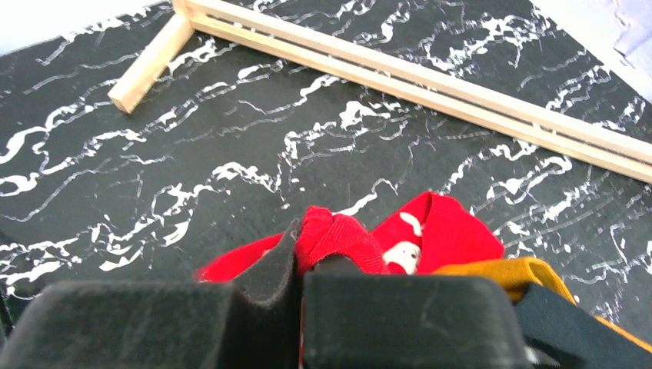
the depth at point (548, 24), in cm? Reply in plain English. The depth of point (548, 24) is 46.8 cm.
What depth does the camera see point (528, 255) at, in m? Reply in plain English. Point (528, 255) appears at a camera distance of 0.327 m.
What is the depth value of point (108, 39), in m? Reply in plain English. The depth of point (108, 39) is 0.378 m.
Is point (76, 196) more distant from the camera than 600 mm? nope
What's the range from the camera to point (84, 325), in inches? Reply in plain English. Point (84, 325) lies at roughly 1.2 in from the camera.
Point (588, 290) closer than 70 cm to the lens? yep
